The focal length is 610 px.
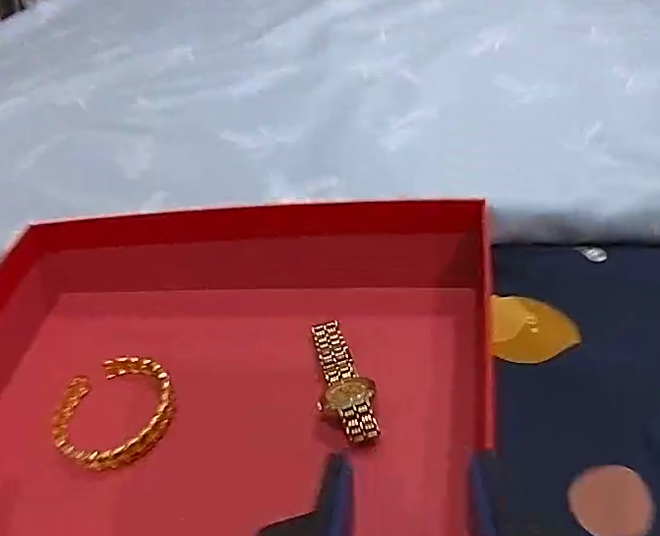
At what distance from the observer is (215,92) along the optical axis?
421 millimetres

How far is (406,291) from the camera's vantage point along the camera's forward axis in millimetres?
281

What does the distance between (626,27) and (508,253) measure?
1.012 ft

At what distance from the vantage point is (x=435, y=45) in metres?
0.435

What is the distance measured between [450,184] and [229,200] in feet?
0.371

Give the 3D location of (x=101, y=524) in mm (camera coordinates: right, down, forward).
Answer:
(-93, 98, 215)

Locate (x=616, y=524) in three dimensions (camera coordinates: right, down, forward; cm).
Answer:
(9.6, 8.7, 17.7)

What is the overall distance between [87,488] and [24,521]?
34mm

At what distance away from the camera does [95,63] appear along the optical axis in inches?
21.18

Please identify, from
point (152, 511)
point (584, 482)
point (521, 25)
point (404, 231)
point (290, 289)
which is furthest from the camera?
point (521, 25)

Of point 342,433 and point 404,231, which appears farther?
point 404,231

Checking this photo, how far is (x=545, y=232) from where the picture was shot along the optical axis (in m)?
0.277

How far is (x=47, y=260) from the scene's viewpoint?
0.313 metres

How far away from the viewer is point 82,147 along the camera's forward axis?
400mm

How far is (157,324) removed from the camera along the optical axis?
297 mm

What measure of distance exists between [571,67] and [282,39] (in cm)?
23.3

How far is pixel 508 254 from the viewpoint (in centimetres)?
28.3

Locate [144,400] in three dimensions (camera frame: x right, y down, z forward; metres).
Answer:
(-0.084, 0.057, 0.259)

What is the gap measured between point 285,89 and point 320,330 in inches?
7.95

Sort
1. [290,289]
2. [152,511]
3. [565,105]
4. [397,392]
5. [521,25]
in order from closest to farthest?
[152,511] → [397,392] → [290,289] → [565,105] → [521,25]

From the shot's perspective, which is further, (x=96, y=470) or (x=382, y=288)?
(x=382, y=288)

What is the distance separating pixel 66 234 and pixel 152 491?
0.149m

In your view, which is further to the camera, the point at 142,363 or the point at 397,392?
the point at 142,363
